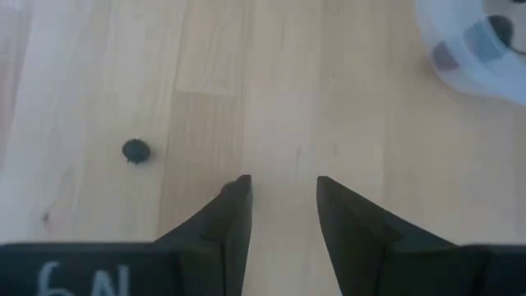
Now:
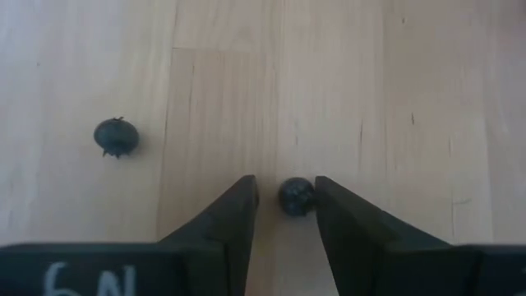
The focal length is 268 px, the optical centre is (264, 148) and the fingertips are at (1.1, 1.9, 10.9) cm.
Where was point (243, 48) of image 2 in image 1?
[222, 92]
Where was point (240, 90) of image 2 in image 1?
[218, 123]
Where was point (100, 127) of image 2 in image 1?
[126, 145]
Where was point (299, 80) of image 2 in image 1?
[258, 118]
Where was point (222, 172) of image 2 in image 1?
[204, 178]
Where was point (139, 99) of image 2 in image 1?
[150, 126]
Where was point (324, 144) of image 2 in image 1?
[272, 162]
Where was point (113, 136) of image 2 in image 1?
[135, 151]
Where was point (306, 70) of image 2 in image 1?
[263, 111]
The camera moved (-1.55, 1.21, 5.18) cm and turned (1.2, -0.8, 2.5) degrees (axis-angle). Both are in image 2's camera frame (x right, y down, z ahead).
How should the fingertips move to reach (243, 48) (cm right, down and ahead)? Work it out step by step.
Same point in image 1: (222, 92)
Lens distortion: small
With the camera's turn undone = (222, 92) rotated by (-1.2, 0.8, -2.5) degrees = (224, 100)
Disparity in y = 100 − 48 = 52 px
Pixels from centre = 100 − 148 = -48 px
Depth = (focal length × move down − pixels from centre × move ahead) / disparity = (268 × 1.21 − (-48) × 5.18) / 52 = (324.28 − (-248.64)) / 52 = 572.92 / 52 = 11.0 cm
Right of the camera = (x − centre x) × depth / focal length = (243 − 264) × 11.0 / 268 = -0.9 cm
Down from the camera = (y − centre y) × depth / focal length = (48 − 148) × 11.0 / 268 = -4.1 cm
Offset = (right, down, depth) − fingertips = (-0.9, -4.1, 11.0) − (1.1, 1.9, 10.9) = (-2.0, -6.0, 0.1) cm
Between the fingers? no
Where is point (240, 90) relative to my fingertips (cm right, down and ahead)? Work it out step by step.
Same point in image 1: (218, 123)
Lens distortion: small
With the camera's turn undone = (218, 123) rotated by (-1.2, 0.8, -2.5) degrees = (221, 131)
Disparity in y = 131 − 90 = 41 px
Pixels from centre = 131 − 148 = -17 px
Depth = (focal length × move down − pixels from centre × move ahead) / disparity = (268 × 1.21 − (-17) × 5.18) / 41 = (324.28 − (-88.06)) / 41 = 412.34 / 41 = 10.1 cm
Right of the camera = (x − centre x) × depth / focal length = (240 − 264) × 10.1 / 268 = -0.9 cm
Down from the camera = (y − centre y) × depth / focal length = (90 − 148) × 10.1 / 268 = -2.2 cm
Offset = (right, down, depth) − fingertips = (-0.9, -2.2, 10.1) − (1.1, 1.9, 10.9) = (-2.0, -4.1, -0.8) cm
Between the fingers? no
